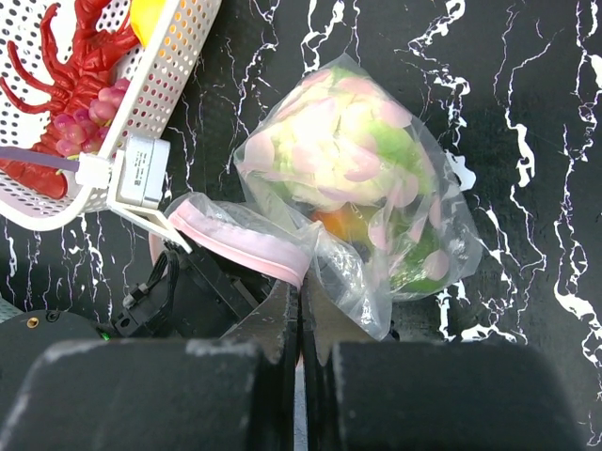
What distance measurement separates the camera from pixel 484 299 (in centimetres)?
31.5

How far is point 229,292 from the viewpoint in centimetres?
21.7

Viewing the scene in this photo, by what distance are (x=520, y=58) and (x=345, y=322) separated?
1.056 feet

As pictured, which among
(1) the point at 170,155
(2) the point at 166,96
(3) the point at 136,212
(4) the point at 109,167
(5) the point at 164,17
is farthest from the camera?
(1) the point at 170,155

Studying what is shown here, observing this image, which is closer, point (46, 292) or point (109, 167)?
point (109, 167)

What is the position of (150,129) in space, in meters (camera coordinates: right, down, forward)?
(-0.157, -0.103, 0.375)

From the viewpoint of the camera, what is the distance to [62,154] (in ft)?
1.292

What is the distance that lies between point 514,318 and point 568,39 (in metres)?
0.232

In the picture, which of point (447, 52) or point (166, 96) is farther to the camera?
point (166, 96)

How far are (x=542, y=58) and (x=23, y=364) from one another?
1.312ft

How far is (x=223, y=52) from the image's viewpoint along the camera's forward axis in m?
0.390

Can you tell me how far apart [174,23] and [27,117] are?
270 mm

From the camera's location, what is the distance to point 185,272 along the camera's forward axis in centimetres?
22.0

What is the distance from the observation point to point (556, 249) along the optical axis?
0.299 m

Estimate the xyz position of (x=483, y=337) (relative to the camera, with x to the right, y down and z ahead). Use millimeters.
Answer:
(155, 93, 315)

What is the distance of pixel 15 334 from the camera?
152 mm

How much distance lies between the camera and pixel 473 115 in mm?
317

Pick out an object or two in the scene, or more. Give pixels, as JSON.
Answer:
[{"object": "clear zip-top bag", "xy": [362, 183]}, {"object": "pink zip strip", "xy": [239, 239]}]
